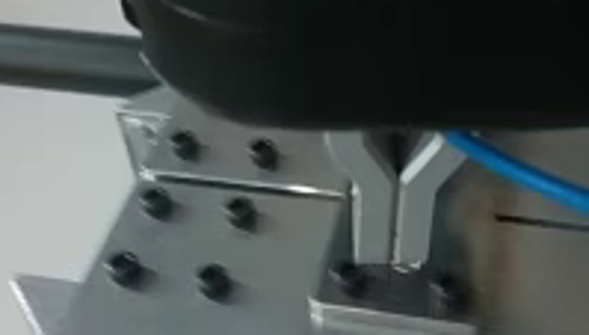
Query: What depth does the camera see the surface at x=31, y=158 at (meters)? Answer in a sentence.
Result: Looking through the camera, the surface at x=31, y=158 is about 1.405m away.
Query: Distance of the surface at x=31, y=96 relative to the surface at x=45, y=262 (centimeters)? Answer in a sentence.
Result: In the real scene, the surface at x=45, y=262 and the surface at x=31, y=96 are separated by 37.7cm, point to point.
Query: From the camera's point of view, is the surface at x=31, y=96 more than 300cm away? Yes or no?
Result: No
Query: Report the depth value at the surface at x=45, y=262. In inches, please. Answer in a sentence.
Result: Along the camera's viewing axis, the surface at x=45, y=262 is 49.3in out.
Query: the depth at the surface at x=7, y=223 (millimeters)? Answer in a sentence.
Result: The distance between the lens and the surface at x=7, y=223 is 1311mm.
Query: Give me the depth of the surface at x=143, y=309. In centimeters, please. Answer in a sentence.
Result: The z-distance from the camera to the surface at x=143, y=309 is 27.3cm.
